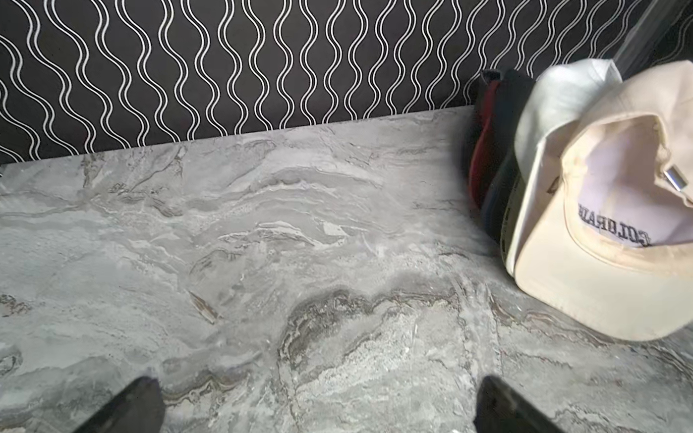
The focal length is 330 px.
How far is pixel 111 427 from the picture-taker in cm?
7.4

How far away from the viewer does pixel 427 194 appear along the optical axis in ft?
1.669

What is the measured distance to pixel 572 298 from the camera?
1.325 feet

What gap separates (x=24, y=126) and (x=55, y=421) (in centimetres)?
41.7

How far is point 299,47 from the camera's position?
0.504 meters

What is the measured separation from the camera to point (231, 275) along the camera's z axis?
15.51 inches

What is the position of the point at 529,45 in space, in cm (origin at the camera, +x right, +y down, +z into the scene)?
(33.2, -29.5, 63.4)

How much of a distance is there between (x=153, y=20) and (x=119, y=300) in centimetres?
34.7

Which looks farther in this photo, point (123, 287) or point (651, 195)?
point (651, 195)

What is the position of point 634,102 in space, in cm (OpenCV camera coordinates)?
(26.9, -10.1, 33.5)

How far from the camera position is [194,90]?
0.504 metres

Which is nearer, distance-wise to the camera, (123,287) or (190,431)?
(190,431)

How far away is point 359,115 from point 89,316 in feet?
1.645

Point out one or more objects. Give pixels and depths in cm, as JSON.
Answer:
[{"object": "cap", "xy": [622, 282], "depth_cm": 37.4}]

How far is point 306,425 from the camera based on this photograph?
1.028 ft

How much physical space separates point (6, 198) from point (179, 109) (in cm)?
26.5

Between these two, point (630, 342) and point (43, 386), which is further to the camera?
point (630, 342)

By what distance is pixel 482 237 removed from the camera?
475mm
